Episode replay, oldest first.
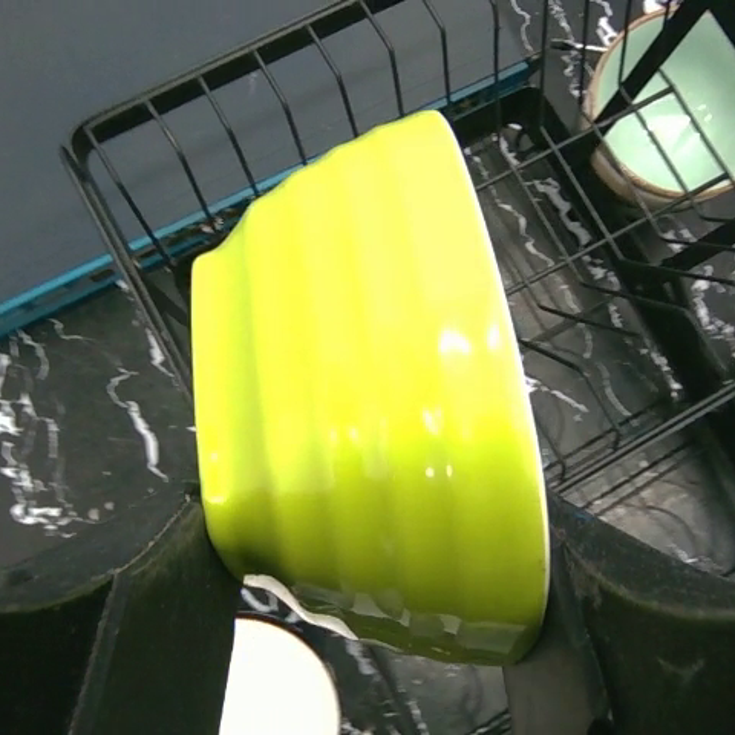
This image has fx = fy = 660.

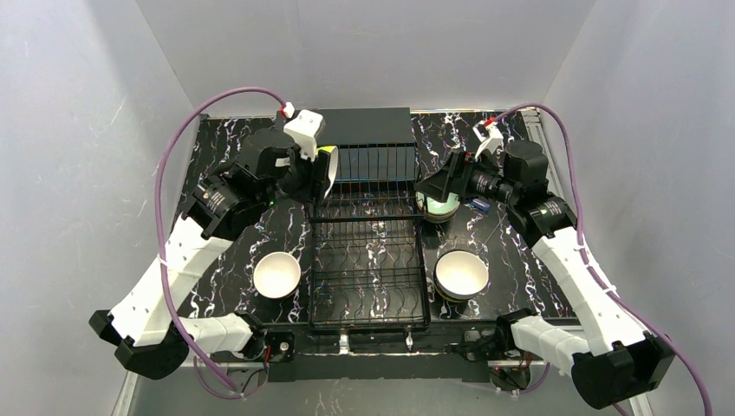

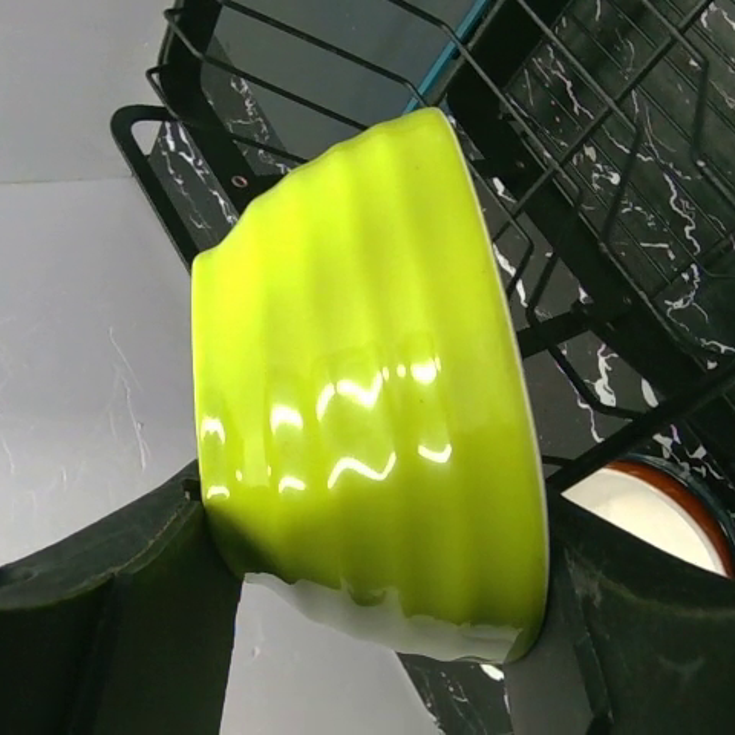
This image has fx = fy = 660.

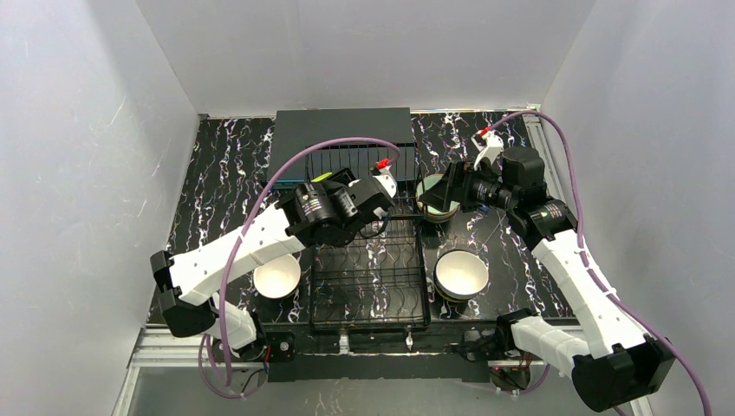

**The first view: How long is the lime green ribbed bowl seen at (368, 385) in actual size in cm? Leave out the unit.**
8.3

